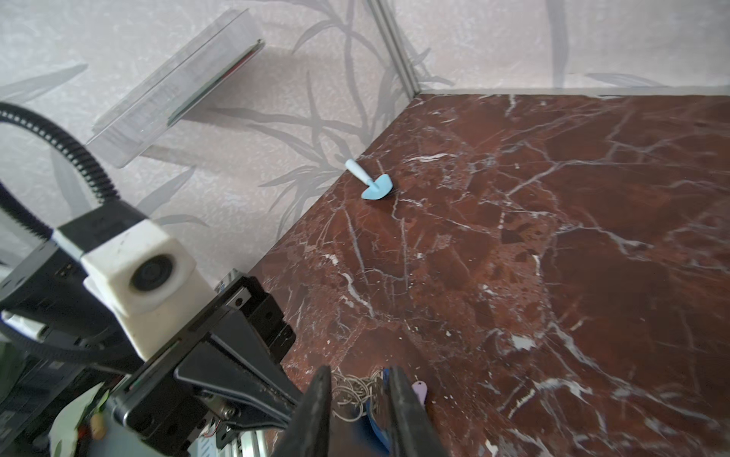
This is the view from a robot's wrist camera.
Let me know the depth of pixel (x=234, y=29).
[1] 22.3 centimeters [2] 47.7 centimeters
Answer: 2
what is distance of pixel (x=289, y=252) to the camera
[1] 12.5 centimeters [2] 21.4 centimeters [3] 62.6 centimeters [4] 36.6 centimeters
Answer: 3
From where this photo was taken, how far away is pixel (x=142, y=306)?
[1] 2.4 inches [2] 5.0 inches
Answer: 2
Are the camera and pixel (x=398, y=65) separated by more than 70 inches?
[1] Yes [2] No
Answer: 2
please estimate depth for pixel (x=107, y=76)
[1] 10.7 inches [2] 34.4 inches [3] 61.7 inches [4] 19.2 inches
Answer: 4
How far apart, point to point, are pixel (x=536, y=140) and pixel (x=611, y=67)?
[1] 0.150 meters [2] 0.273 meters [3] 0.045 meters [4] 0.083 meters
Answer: 1
